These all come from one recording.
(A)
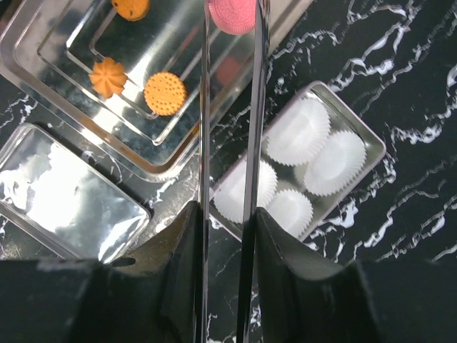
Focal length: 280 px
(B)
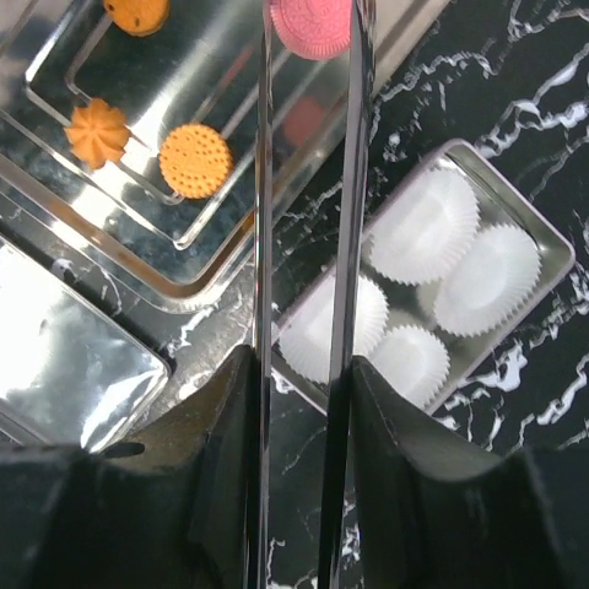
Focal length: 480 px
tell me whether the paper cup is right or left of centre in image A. right
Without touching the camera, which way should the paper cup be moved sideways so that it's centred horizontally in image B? left
